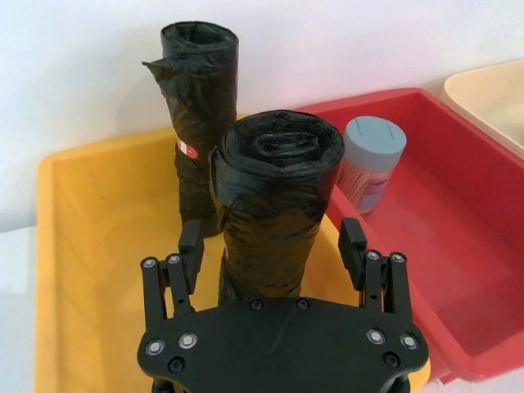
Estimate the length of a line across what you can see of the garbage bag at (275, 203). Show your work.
Physical span ≈ 5.0 cm
Edge pixels: (214, 209), (328, 199)
Span in the image = √((328 - 214)² + (209 - 199)²) = 114 px
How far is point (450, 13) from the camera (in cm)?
31.2
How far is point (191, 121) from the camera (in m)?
0.206
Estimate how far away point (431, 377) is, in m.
0.191
